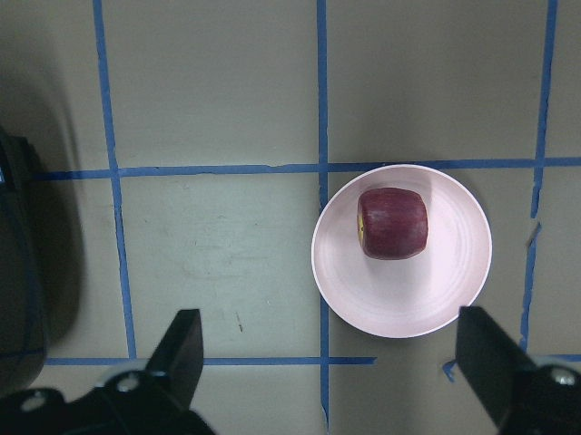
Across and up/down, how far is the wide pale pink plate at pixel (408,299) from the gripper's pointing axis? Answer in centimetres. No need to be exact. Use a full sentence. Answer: To line the gripper up with the wide pale pink plate at pixel (408,299) in its own frame, it should move 11 cm to the right and 13 cm down.
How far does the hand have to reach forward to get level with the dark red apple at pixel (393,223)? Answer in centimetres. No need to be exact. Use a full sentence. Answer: The approach depth from the fingertips to the dark red apple at pixel (393,223) is about 25 cm.
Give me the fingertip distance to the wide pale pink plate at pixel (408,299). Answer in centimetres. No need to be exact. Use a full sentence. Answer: Measured from the fingertips, the wide pale pink plate at pixel (408,299) is 37 cm away.
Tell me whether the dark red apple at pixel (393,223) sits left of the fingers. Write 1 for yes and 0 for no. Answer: 0
